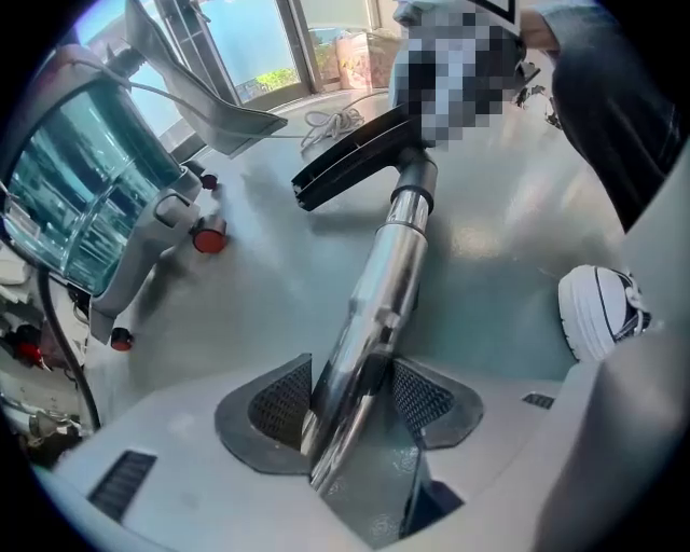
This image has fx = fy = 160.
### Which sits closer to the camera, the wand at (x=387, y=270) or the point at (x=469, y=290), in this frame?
The wand at (x=387, y=270).

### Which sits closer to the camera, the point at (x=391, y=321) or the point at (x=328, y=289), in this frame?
The point at (x=391, y=321).

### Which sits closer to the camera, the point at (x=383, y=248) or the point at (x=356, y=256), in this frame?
The point at (x=383, y=248).

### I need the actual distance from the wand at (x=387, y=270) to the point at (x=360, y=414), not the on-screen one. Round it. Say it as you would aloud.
Nine centimetres.

